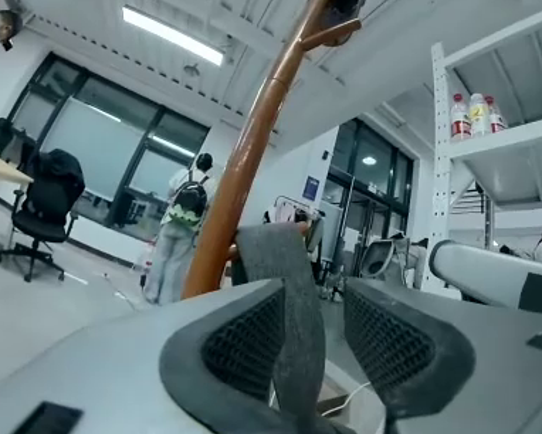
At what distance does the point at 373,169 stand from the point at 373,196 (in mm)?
692

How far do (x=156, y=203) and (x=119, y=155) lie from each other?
3.277ft

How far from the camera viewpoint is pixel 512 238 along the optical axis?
3200 millimetres

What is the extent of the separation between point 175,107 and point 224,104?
0.883 metres

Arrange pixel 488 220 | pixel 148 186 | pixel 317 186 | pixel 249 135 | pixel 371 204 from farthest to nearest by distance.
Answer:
pixel 371 204
pixel 317 186
pixel 148 186
pixel 488 220
pixel 249 135

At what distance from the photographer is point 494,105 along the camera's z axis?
40.6 cm

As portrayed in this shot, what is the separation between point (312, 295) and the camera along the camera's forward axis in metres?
0.200

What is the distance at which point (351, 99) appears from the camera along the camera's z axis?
6.607 feet

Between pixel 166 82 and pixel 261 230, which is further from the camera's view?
pixel 166 82

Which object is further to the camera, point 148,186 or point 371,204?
point 371,204

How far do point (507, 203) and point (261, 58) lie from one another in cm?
262.0

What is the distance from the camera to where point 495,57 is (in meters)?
0.374

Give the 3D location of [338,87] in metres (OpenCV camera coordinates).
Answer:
(0.713, -1.440, 2.015)

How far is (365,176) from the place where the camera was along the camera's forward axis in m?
4.750

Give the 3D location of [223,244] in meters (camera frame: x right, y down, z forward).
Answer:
(-0.045, 0.027, 0.209)

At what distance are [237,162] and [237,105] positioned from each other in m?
3.549

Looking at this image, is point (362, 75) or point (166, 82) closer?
point (362, 75)

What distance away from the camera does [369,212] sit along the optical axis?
486.1cm

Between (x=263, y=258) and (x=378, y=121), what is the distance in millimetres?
5269

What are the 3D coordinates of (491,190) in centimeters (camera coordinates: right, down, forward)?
(88.9, -6.9, 59.2)

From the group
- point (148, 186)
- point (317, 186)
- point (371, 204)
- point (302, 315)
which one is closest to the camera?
point (302, 315)

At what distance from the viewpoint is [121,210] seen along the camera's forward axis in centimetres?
330.1

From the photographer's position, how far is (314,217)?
3.699m
